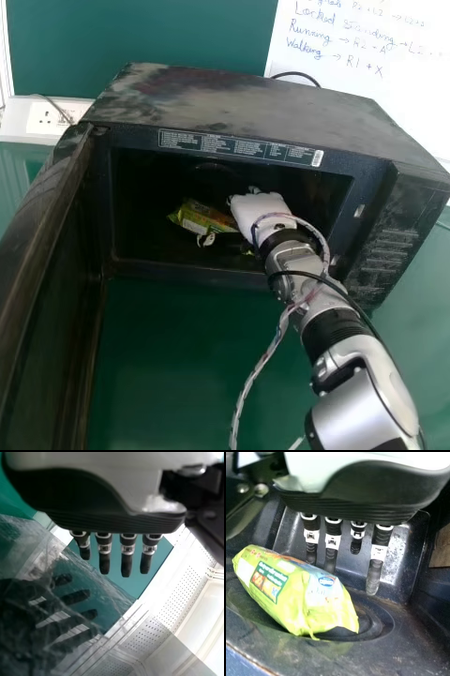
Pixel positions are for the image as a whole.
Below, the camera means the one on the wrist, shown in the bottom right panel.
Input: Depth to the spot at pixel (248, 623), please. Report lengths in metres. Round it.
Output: ~0.10 m
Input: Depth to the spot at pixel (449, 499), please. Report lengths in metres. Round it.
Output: ~0.21 m
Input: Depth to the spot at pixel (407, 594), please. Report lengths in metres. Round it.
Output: ~0.33 m
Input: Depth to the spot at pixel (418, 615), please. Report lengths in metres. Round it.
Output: ~0.24 m
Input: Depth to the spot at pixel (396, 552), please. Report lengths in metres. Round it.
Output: ~0.35 m
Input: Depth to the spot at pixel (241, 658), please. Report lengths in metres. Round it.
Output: ~0.07 m
